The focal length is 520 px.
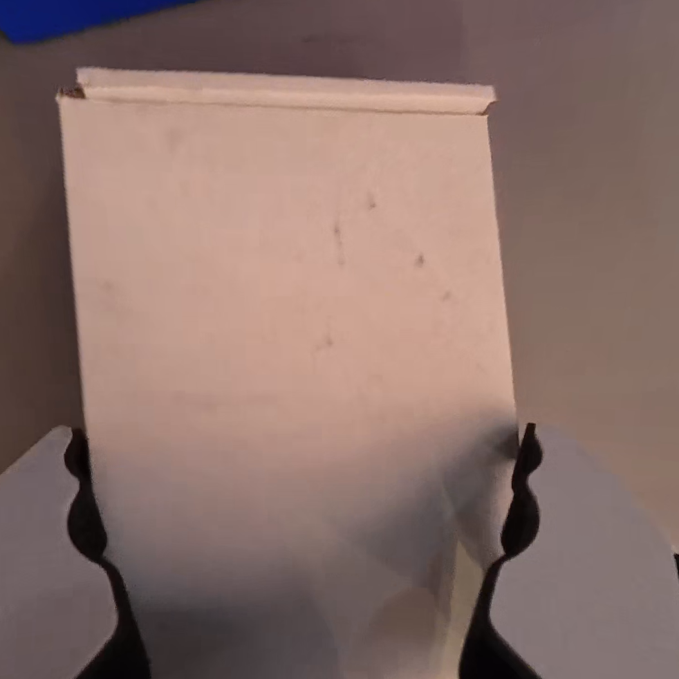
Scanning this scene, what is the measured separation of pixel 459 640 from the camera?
0.116m

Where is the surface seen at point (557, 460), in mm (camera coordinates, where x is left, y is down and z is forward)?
(-44, 26, 105)

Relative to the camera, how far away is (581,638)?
0.066 metres

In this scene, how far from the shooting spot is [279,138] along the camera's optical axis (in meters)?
0.133

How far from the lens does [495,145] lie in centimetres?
20.7

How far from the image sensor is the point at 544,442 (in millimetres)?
112

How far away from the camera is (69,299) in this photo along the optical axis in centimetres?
19.3

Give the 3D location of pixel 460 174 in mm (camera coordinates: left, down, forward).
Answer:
(-29, -39, 143)

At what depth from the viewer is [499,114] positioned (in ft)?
0.687

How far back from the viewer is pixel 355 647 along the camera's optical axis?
0.109 m

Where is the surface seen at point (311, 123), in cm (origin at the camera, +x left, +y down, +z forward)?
(0.7, -4.9, 13.5)

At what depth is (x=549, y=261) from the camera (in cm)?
19.7
